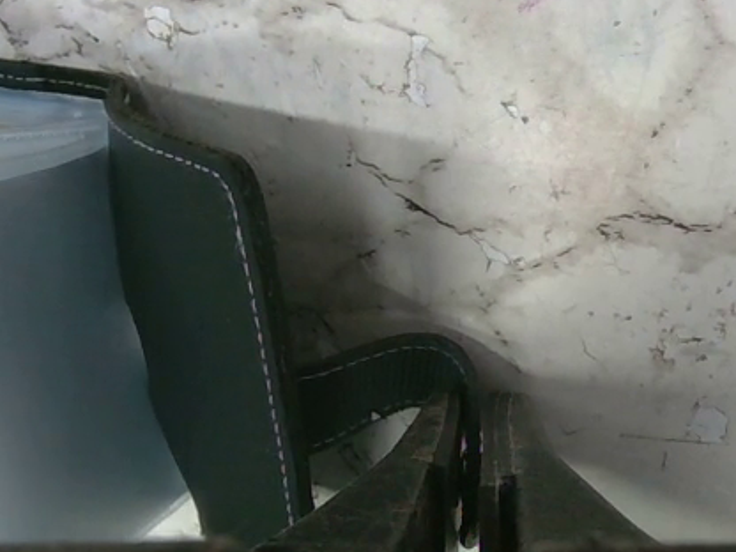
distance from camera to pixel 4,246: 15.8 centimeters
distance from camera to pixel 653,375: 12.8 centimeters
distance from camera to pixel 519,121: 12.6 centimeters
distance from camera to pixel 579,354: 13.5 centimeters
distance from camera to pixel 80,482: 17.0 centimeters
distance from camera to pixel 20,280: 15.9 centimeters
